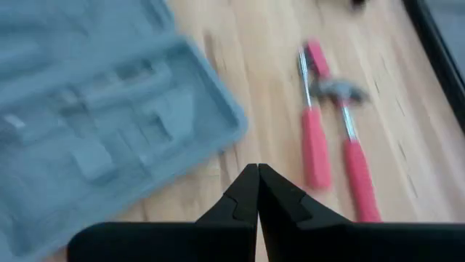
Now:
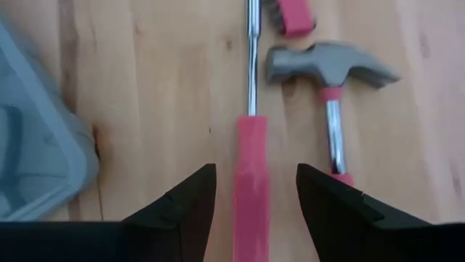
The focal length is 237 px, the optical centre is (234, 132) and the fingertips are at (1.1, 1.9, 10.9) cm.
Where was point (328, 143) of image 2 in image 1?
[345, 126]
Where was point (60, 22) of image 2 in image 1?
[207, 54]
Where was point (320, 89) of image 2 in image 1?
[338, 102]
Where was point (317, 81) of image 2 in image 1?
[337, 97]
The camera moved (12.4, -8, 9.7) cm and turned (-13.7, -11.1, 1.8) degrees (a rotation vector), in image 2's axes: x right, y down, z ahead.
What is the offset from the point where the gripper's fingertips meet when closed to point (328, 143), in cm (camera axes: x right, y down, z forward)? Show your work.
Match in image 1: (345, 126)
Lens distortion: small
With the camera's turn undone = (345, 126) rotated by (13.7, 11.1, -1.8) degrees = (413, 58)
Shift in x = 413 − 328 = 85 px
Pixels from centre = 413 − 234 = 179 px
Depth = (focal length × move right − pixels from centre × move ahead) / shift = (237 × 12.4 − 179 × 9.7) / 85 = (2938.8 − 1736.3) / 85 = 1202.5 / 85 = 14.1 cm
Right of the camera = (x − centre x) × depth / focal length = (328 − 234) × 14.1 / 237 = 5.6 cm
Down from the camera = (y − centre y) × depth / focal length = (143 − 132) × 14.1 / 237 = 0.7 cm
Offset = (right, down, depth) − fingertips = (5.6, 0.7, 14.1) − (1.1, 1.9, 10.9) = (4.5, -1.2, 3.2) cm
Between the fingers? no
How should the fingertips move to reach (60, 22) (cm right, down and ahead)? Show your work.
Match in image 1: (207, 54)
Lens distortion: small
With the camera's turn undone = (207, 54) rotated by (13.7, 11.1, -1.8) degrees = (249, -15)
Shift in x = 249 − 60 = 189 px
Pixels from centre = 249 − 234 = 15 px
Depth = (focal length × move right − pixels from centre × move ahead) / shift = (237 × 12.4 − 15 × 9.7) / 189 = (2938.8 − 145.5) / 189 = 2793.3 / 189 = 14.8 cm
Right of the camera = (x − centre x) × depth / focal length = (60 − 234) × 14.8 / 237 = -10.9 cm
Down from the camera = (y − centre y) × depth / focal length = (22 − 132) × 14.8 / 237 = -6.9 cm
Offset = (right, down, depth) − fingertips = (-10.9, -6.9, 14.8) − (1.1, 1.9, 10.9) = (-12.0, -8.8, 3.9) cm
Between the fingers? no
